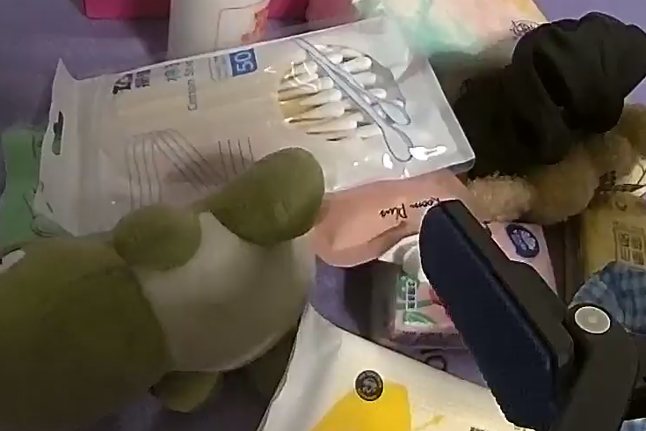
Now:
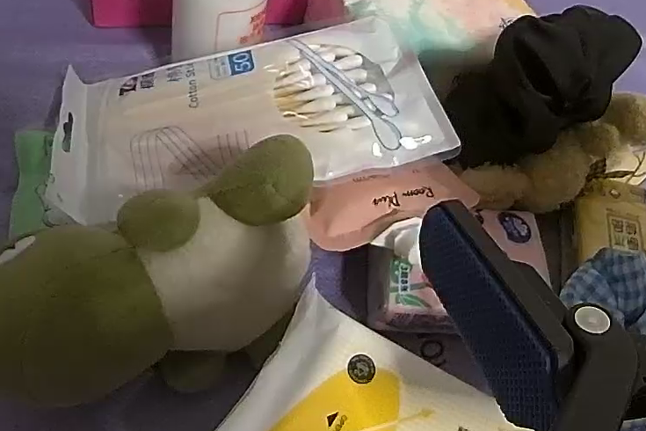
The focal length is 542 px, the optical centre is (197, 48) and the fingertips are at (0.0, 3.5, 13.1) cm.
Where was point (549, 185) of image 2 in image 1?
[557, 197]
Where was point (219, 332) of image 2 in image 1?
[219, 353]
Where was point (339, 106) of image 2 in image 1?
[348, 113]
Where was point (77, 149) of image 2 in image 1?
[68, 152]
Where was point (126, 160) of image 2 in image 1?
[120, 166]
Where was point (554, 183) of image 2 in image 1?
[561, 195]
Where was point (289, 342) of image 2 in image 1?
[296, 367]
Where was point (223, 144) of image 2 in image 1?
[224, 151]
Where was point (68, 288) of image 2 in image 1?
[59, 311]
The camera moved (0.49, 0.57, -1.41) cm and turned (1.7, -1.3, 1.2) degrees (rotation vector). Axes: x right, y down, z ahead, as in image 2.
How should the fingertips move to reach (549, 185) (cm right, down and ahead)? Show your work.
Same point in image 1: (557, 197)
Lens distortion: too large to triangulate
Depth ≈ 19.8 cm
Right of the camera ≈ 15.6 cm
Down from the camera ≈ 6.1 cm
Offset = (right, down, depth) - fingertips = (15.6, 6.1, 19.8) - (0.0, 3.5, 13.1) = (15.6, 2.6, 6.7) cm
Would closing now pinch that exact spot? no
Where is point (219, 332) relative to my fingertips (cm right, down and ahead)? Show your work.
Same point in image 1: (219, 353)
Lens distortion: too large to triangulate
Depth ≈ 15.4 cm
Right of the camera ≈ 0.7 cm
Down from the camera ≈ 8.9 cm
Offset = (right, down, depth) - fingertips = (0.7, 8.9, 15.4) - (0.0, 3.5, 13.1) = (0.7, 5.4, 2.3) cm
Would closing now pinch that exact spot? no
